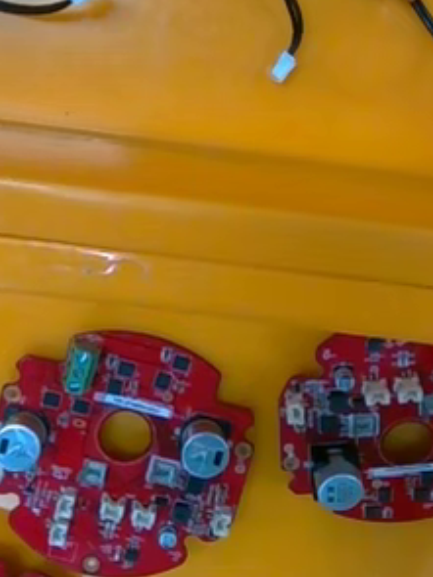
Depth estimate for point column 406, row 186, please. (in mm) 244
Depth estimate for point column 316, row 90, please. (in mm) 247
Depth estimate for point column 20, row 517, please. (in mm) 276
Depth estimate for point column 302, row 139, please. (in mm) 251
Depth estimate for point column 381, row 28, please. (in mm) 241
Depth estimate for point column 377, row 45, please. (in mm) 243
